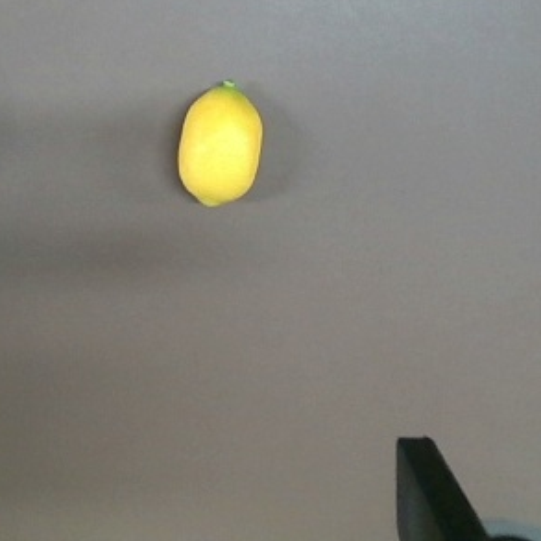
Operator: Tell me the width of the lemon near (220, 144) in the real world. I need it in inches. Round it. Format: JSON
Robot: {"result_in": 2}
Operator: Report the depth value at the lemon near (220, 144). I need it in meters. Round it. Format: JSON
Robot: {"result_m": 0.50}
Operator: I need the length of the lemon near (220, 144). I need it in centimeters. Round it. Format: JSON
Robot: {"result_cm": 9}
